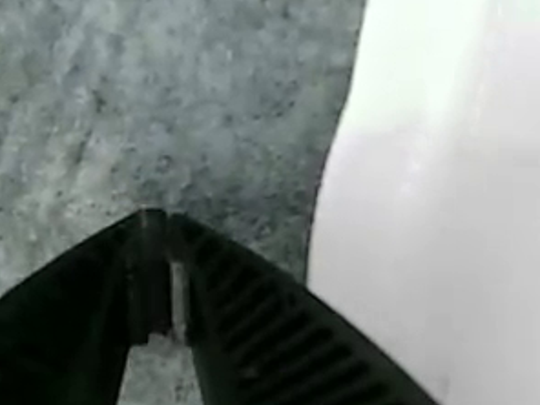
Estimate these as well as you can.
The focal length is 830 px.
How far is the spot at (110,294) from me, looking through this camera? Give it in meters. It's about 0.107 m away.
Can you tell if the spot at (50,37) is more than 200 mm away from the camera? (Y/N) N
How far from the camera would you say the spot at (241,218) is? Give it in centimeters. I'd estimate 12.4 cm.
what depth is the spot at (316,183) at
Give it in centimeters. It's 12.3 cm away.
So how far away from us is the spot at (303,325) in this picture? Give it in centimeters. Roughly 10.2 cm from the viewpoint.
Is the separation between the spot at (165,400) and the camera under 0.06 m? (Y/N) N
